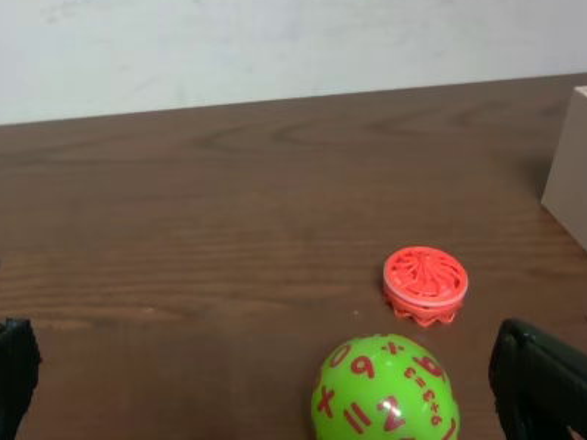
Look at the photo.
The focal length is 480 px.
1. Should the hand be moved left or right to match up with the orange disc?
Right
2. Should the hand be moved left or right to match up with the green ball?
Right
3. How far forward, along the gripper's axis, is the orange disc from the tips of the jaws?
17.5 cm
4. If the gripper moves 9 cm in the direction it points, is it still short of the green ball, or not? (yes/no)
No
